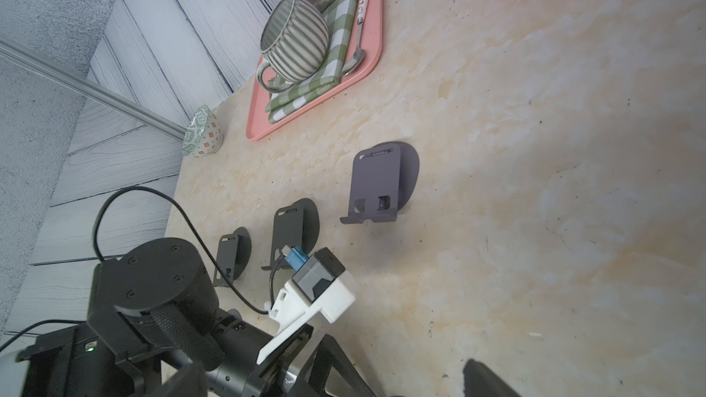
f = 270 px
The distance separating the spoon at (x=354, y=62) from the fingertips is 37 cm.
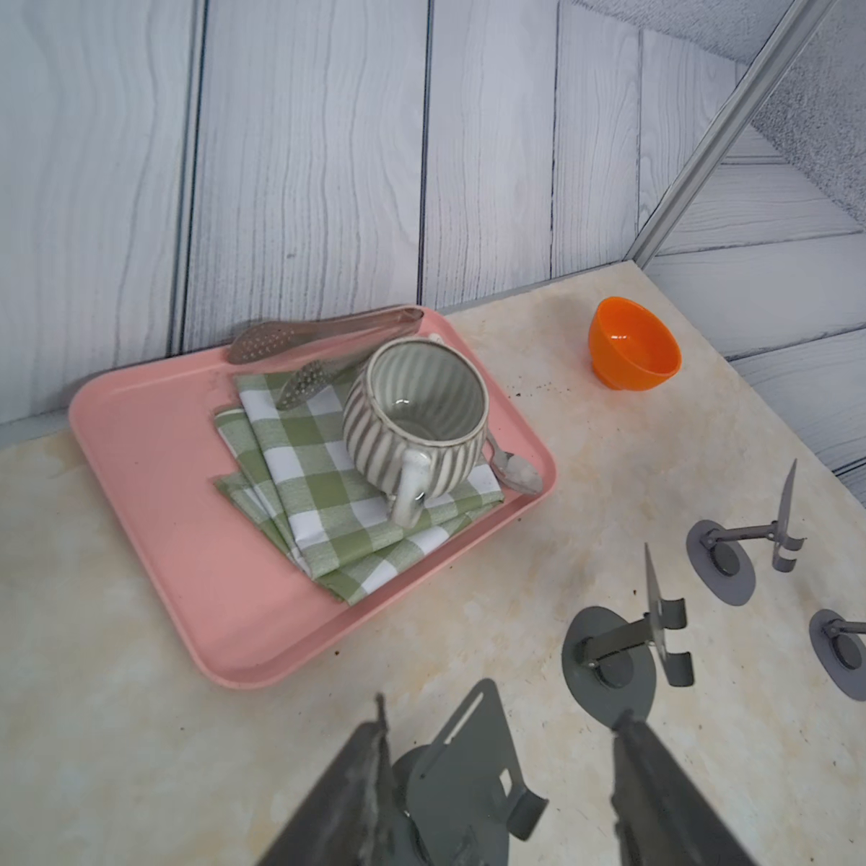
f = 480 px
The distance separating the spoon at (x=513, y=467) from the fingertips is 33 cm.
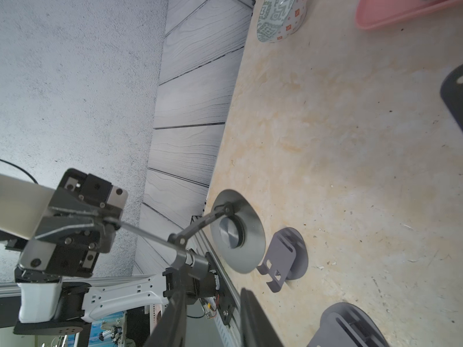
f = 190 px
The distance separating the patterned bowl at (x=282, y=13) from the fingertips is 45 cm.
